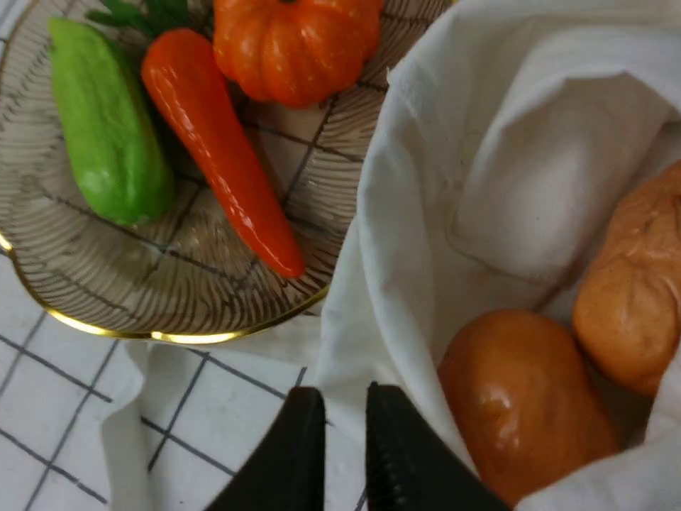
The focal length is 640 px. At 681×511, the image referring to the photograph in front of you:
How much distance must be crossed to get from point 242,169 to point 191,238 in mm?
52

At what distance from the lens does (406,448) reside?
90 mm

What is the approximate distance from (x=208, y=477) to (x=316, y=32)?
20.3 cm

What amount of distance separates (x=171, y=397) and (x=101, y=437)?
42 mm

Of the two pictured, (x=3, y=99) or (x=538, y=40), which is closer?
(x=538, y=40)

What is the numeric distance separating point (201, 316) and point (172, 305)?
0.063 feet

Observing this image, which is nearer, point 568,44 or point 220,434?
point 568,44

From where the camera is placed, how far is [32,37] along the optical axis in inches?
13.80

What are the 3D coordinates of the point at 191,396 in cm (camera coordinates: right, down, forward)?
(-7.1, 6.7, 30.3)

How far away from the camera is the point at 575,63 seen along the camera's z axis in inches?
8.19

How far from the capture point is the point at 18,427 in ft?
1.080

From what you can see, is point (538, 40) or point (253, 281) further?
point (253, 281)

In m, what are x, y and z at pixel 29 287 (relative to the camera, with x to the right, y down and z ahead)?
(-0.144, 0.015, 0.295)

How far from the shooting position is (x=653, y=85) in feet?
0.640

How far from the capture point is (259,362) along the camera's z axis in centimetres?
29.6

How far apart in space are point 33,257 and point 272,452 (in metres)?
0.262

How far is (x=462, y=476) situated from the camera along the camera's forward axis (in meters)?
0.083

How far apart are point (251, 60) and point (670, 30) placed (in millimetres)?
168

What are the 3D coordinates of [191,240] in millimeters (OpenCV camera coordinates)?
(-75, -8, 321)

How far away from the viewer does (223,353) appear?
30.3cm

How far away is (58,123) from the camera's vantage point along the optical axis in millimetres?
341
